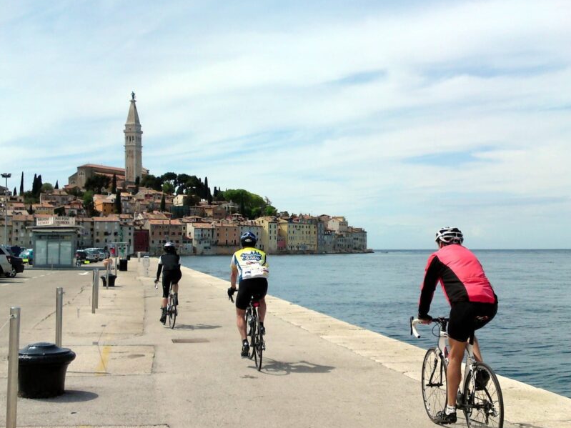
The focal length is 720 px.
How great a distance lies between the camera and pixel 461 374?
605 centimetres

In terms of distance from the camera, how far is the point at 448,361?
6.04 metres

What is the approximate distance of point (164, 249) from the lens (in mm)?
14744

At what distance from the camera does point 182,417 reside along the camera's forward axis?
6812 millimetres

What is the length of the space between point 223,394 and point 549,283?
58.9 meters

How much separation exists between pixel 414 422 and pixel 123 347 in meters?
6.43

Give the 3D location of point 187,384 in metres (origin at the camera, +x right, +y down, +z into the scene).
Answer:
(-1.16, 2.02, 8.57)

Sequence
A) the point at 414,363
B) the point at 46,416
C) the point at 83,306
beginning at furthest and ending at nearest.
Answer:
1. the point at 83,306
2. the point at 414,363
3. the point at 46,416

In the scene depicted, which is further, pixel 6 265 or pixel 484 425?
pixel 6 265

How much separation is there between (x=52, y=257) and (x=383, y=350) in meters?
40.8

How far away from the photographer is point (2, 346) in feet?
38.4

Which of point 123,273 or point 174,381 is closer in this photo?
point 174,381

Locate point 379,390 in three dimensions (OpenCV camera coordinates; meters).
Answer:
(1.08, 2.04, 8.30)

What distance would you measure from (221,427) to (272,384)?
2.20 meters

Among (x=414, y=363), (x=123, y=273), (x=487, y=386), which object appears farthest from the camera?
(x=123, y=273)

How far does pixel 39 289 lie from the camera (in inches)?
1077

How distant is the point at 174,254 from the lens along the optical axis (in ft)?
48.1

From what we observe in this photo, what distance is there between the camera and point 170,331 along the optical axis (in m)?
14.2

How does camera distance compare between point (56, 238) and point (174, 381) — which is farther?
point (56, 238)

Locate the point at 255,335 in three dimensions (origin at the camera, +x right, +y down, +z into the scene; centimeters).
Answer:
(-40, 164, 971)

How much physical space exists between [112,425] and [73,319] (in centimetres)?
1058

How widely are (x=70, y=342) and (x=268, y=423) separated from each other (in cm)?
671

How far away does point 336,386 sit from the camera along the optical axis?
859cm
